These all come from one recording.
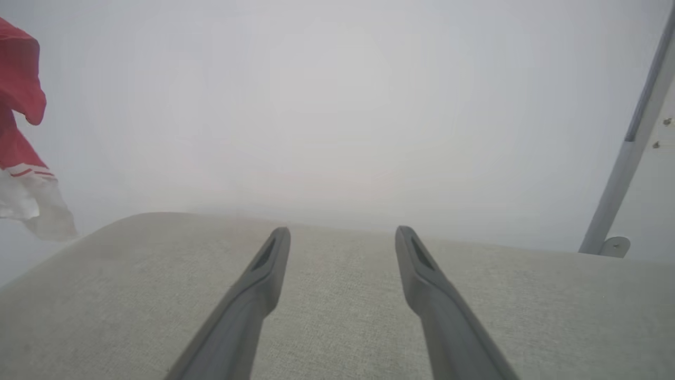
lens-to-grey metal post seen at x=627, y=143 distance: 393 millimetres
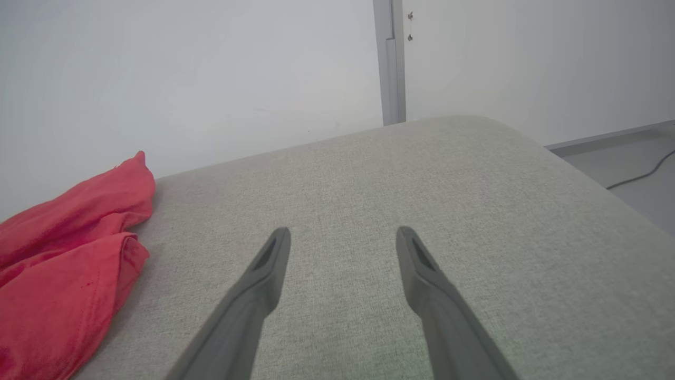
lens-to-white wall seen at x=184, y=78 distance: 477 millimetres
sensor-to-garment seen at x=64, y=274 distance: 182 millimetres
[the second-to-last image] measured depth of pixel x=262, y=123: 541 millimetres
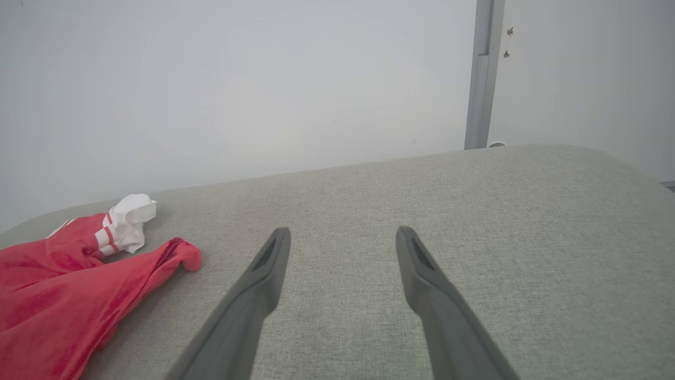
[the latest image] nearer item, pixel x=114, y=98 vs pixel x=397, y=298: pixel x=397, y=298
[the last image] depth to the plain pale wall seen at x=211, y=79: 489 millimetres
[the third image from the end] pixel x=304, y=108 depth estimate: 501 millimetres
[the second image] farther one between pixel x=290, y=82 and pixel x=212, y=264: pixel x=290, y=82
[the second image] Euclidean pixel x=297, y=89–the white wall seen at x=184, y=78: 210 millimetres
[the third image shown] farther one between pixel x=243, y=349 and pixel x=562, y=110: pixel x=562, y=110
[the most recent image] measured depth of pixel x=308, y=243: 255 millimetres
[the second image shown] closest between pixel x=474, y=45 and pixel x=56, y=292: pixel x=56, y=292
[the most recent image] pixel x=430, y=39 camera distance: 443 millimetres
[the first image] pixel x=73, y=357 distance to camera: 267 millimetres
